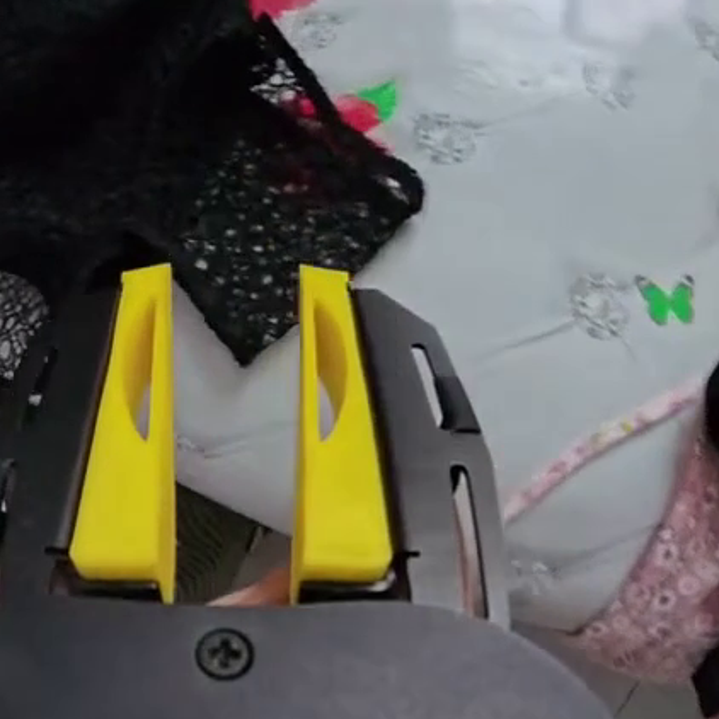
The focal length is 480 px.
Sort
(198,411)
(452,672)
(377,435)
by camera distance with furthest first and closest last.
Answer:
(198,411), (377,435), (452,672)

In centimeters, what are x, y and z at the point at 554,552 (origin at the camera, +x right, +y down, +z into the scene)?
(10.7, 10.1, 24.4)

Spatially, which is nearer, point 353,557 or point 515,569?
point 353,557

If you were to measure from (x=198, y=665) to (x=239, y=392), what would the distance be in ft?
0.667

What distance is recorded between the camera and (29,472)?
62 mm

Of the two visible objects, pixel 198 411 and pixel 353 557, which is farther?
pixel 198 411

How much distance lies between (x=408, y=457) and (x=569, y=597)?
0.761 feet

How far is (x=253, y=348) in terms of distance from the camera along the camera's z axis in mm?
239

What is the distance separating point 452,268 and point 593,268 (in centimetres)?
8.1

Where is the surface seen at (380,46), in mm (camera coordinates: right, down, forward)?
(25, -199, 277)

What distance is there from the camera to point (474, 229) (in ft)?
0.852

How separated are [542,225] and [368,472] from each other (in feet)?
0.743

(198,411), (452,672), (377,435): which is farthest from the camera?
(198,411)

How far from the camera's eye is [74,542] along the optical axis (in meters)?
0.058

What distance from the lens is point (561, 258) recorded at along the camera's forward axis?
0.257 m

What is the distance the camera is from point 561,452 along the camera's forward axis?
0.244 meters

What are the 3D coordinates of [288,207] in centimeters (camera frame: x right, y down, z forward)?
(-3.7, -8.3, 25.3)

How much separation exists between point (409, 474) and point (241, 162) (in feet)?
0.754

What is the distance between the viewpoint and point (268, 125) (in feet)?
0.844

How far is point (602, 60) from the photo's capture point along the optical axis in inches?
10.68

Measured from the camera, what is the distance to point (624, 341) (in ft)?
0.820

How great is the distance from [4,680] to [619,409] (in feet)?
0.888
